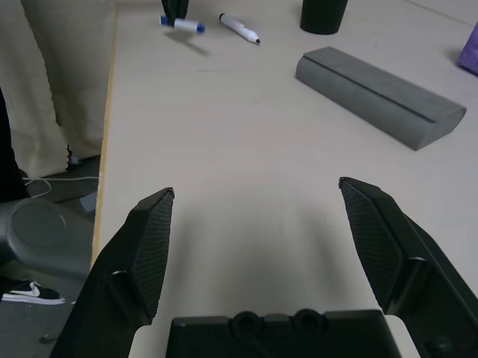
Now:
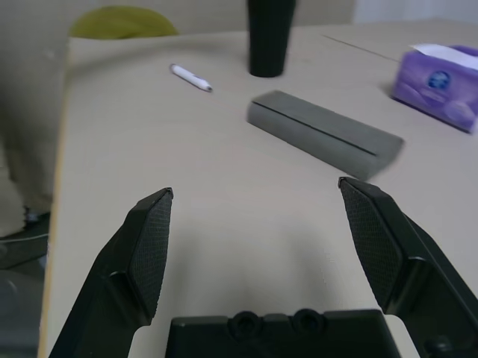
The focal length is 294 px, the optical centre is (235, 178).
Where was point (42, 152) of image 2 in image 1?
[86, 99]
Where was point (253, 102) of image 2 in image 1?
[305, 57]
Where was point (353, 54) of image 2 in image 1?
[419, 16]
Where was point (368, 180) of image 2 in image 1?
[420, 149]
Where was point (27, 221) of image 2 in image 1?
[69, 163]
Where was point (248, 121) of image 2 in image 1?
[296, 77]
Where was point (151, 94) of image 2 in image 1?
[199, 43]
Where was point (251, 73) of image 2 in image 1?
[303, 29]
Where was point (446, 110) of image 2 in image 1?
out of view
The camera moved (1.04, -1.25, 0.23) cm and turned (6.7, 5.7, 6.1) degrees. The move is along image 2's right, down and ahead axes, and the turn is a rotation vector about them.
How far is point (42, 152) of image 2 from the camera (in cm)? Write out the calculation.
Same point in image 1: (86, 99)
Lens distortion: small
Corrected for the turn = (86, 99) rotated by (-6.7, -5.7, -6.1) degrees = (45, 150)
Parallax in x = 45 - 42 = 3 px, too small to triangulate
Estimated depth ≈ 112.1 cm
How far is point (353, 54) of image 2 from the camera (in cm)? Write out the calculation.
Same point in image 1: (419, 16)
Lens distortion: small
Corrected for the turn = (419, 16) rotated by (-6.7, -5.7, -6.1) degrees = (358, 50)
Parallax in x = 358 - 353 = 5 px, too small to triangulate
Estimated depth ≈ 60.6 cm
